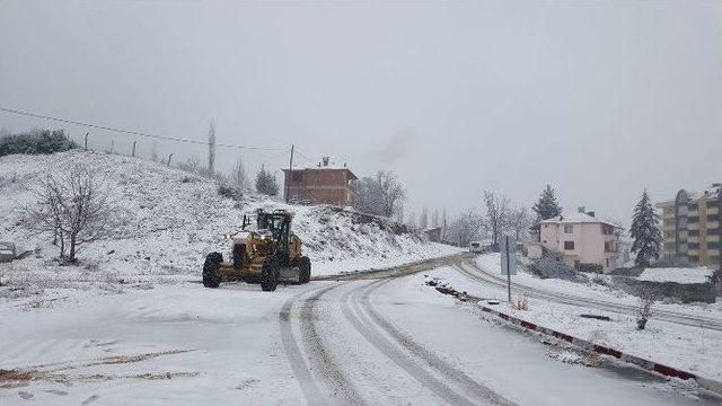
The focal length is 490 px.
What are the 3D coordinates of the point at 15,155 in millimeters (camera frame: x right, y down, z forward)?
(-40445, -5608, 56875)

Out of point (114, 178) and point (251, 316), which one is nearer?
point (251, 316)

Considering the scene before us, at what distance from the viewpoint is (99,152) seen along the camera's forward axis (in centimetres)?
5684

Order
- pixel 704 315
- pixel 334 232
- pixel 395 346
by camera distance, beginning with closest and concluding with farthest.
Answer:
1. pixel 395 346
2. pixel 704 315
3. pixel 334 232

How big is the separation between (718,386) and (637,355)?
1974mm

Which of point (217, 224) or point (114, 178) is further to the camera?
point (114, 178)

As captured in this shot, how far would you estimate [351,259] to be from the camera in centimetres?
4247

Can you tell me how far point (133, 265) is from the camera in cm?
2975

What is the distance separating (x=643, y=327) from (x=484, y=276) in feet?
84.2

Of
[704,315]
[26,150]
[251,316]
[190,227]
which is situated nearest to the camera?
[251,316]

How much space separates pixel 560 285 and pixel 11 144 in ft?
204

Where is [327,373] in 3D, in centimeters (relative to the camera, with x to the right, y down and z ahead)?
(-52, 269, 766)

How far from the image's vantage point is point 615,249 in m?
78.8

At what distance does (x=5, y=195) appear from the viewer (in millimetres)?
44781

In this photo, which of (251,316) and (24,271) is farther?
(24,271)

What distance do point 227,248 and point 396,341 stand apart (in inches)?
1066

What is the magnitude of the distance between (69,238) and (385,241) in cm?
3069

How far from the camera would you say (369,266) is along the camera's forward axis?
133ft

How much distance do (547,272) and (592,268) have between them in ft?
62.4

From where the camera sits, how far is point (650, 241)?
243 feet

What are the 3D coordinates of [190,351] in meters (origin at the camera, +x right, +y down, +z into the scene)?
(-3.10, 2.69, 8.82)

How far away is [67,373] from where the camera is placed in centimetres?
696

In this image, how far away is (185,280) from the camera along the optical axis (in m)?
22.6
